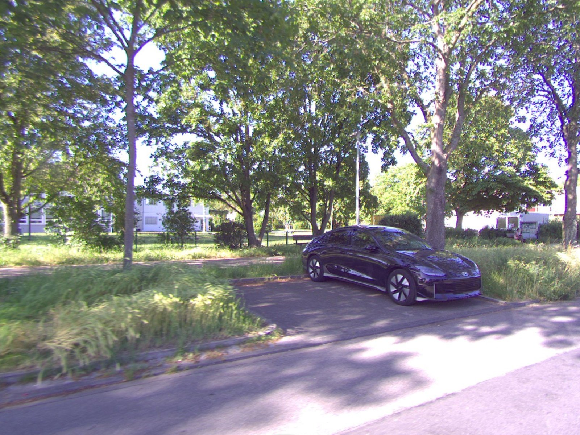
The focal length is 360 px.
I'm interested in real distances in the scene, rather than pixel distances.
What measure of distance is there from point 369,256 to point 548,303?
354 cm

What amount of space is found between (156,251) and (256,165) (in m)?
7.18

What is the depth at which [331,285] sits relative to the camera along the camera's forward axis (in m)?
8.76

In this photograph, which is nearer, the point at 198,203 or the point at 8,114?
the point at 8,114

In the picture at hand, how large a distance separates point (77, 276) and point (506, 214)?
48728 millimetres

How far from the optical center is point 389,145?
16456 millimetres

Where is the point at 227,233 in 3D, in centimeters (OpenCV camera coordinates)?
(-302, 75, 1717)

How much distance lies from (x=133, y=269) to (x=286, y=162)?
11.8 m

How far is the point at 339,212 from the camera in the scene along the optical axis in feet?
127

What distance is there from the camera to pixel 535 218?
39.4 metres

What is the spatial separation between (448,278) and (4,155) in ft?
45.0

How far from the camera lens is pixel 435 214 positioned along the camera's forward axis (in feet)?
34.8

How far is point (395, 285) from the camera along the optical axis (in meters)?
7.22

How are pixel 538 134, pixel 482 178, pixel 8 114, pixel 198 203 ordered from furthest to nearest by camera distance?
pixel 198 203, pixel 482 178, pixel 538 134, pixel 8 114

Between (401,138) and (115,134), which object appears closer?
(401,138)

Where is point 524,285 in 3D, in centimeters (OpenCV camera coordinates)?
(524, 145, 802)

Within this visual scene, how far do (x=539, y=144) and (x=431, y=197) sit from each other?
13119 millimetres

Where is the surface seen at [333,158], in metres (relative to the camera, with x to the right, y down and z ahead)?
(2.30, -2.98, 18.98)

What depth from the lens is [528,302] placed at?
737 cm

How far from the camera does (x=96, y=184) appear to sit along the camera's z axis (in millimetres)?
43265

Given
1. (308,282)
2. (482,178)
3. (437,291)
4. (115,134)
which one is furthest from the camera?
(482,178)

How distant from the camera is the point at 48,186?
13.8 meters
